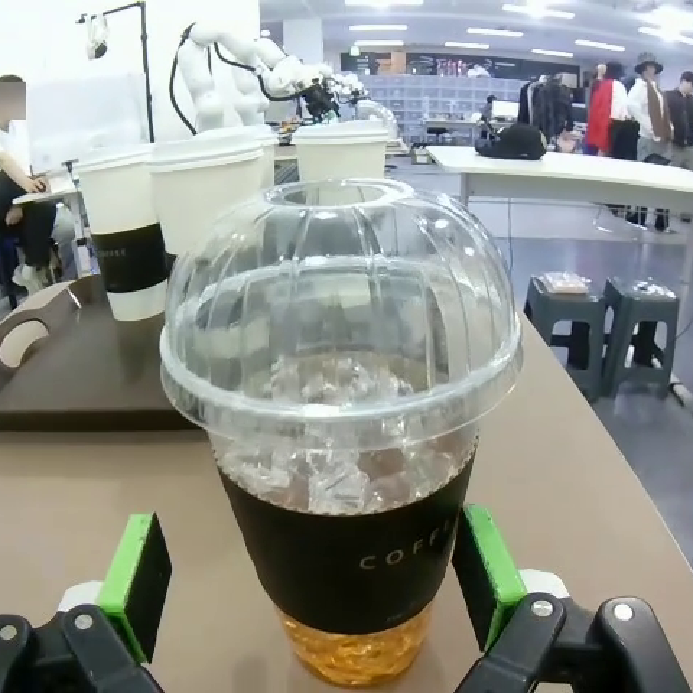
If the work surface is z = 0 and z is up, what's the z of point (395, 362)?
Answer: 15.3 cm
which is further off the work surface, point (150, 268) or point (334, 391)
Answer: point (334, 391)
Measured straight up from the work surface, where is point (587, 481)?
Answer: 0.0 cm
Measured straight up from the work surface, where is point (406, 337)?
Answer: 15.7 cm
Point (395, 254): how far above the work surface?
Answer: 16.9 cm
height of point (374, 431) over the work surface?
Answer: 14.4 cm
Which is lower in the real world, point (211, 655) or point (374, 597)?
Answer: point (211, 655)
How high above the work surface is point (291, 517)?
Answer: 11.2 cm
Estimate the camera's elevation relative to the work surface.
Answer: 20.4 cm
